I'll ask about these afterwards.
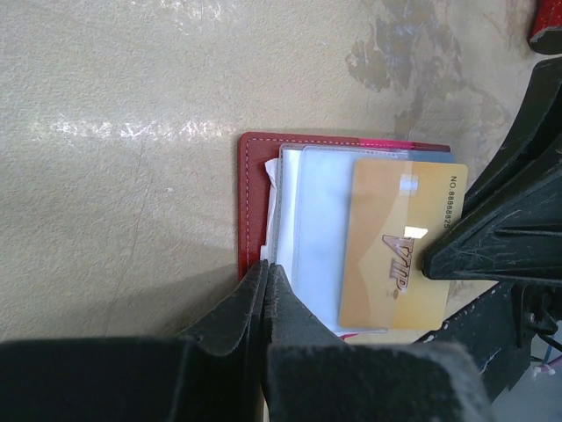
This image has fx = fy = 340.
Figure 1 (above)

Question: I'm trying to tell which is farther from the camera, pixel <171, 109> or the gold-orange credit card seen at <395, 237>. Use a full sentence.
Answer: Between pixel <171, 109> and the gold-orange credit card seen at <395, 237>, the one lying at greater depth is the gold-orange credit card seen at <395, 237>.

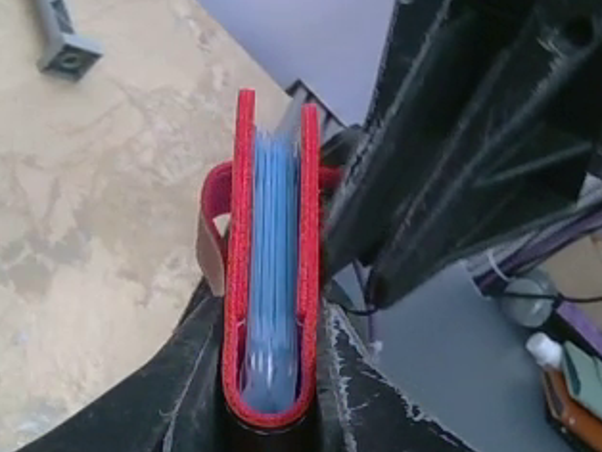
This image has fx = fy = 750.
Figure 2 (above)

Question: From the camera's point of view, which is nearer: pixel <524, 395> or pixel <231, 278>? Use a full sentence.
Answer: Between pixel <524, 395> and pixel <231, 278>, the one closer to the camera is pixel <231, 278>.

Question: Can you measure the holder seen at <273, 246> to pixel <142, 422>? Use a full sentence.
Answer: The 3D distance between the holder seen at <273, 246> and pixel <142, 422> comes to 50 millimeters.

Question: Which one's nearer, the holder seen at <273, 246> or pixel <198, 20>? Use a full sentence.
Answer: Between the holder seen at <273, 246> and pixel <198, 20>, the one closer to the camera is the holder seen at <273, 246>.

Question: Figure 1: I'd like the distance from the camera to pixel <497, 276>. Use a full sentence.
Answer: The distance between the lens and pixel <497, 276> is 152 millimeters.

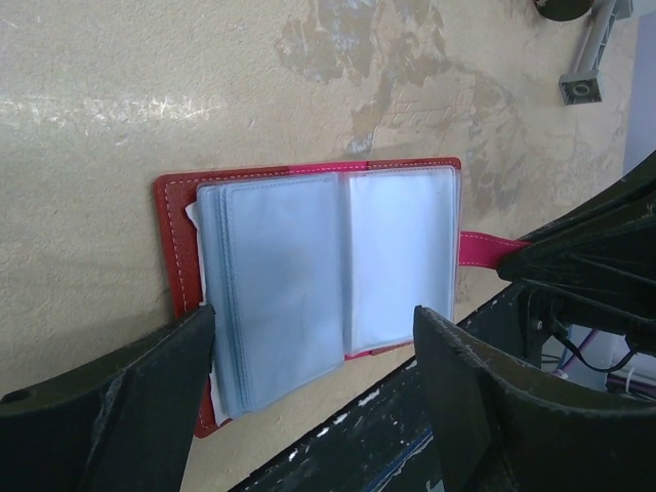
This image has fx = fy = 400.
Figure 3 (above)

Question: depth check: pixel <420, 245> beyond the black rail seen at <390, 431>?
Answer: No.

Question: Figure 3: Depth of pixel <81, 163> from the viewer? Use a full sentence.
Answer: The range from the camera to pixel <81, 163> is 122 millimeters.

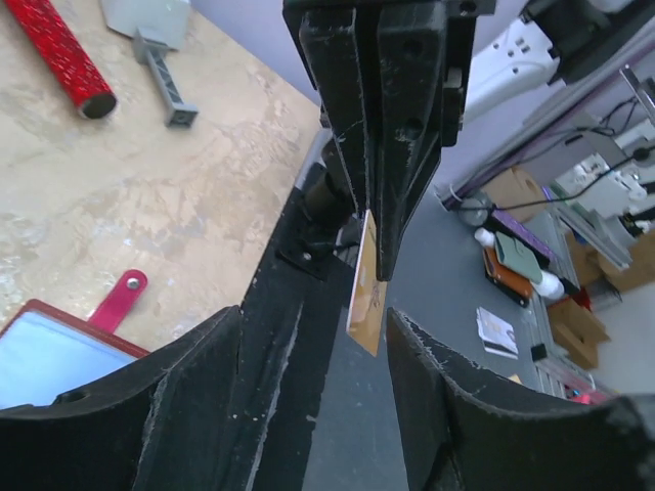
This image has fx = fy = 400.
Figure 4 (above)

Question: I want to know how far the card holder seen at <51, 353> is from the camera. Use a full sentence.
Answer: From the look of it, the card holder seen at <51, 353> is 281 millimeters from the camera.

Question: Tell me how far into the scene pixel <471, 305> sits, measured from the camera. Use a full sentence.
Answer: The camera sees pixel <471, 305> at a depth of 661 millimeters.

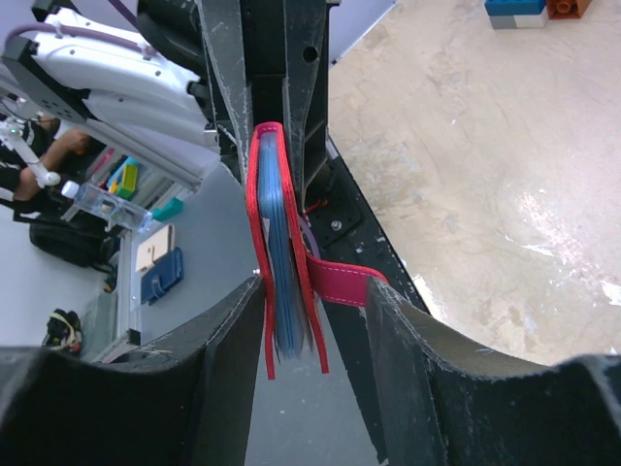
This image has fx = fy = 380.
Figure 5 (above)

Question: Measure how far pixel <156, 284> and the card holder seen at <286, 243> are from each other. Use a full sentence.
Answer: The estimated distance from the card holder seen at <286, 243> to pixel <156, 284> is 642 millimeters.

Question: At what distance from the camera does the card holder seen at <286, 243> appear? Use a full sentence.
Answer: The card holder seen at <286, 243> sits 141 millimeters from the camera.

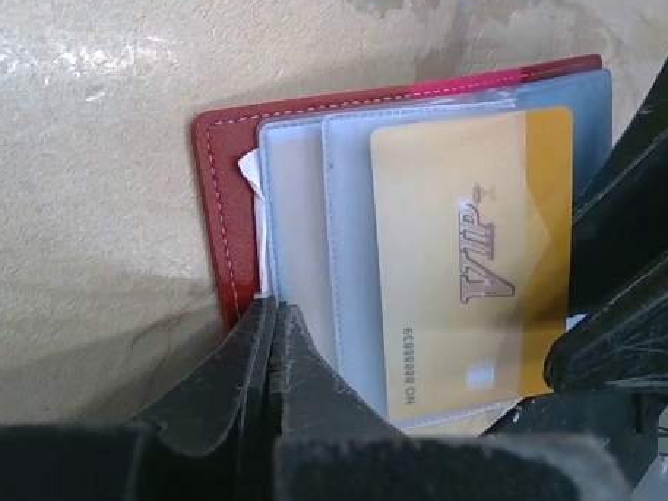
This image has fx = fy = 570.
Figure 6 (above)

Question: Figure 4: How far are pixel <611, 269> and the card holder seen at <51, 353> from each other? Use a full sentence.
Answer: The distance of pixel <611, 269> from the card holder seen at <51, 353> is about 2848 millimeters.

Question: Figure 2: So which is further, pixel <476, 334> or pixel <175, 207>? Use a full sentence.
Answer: Out of pixel <476, 334> and pixel <175, 207>, the one further from the camera is pixel <476, 334>.

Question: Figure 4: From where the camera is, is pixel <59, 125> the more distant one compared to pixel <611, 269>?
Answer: No.

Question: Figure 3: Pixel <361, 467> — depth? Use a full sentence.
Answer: The image puts pixel <361, 467> at a depth of 238 millimeters.

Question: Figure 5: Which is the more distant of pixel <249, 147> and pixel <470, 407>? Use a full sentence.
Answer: Between pixel <249, 147> and pixel <470, 407>, the more distant from the lens is pixel <249, 147>.

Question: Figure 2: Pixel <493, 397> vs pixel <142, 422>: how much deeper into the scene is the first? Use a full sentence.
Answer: The extra depth of pixel <493, 397> over pixel <142, 422> is 620 millimeters.

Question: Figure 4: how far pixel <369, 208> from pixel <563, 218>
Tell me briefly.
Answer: Straight-line distance, pixel <369, 208> to pixel <563, 218>: 1299 millimeters.

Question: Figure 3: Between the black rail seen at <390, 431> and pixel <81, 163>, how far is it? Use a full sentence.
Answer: The distance of pixel <81, 163> from the black rail seen at <390, 431> is about 225 millimeters.

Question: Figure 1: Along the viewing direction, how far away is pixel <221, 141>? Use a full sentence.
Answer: In camera coordinates, pixel <221, 141> has a depth of 136 millimeters.

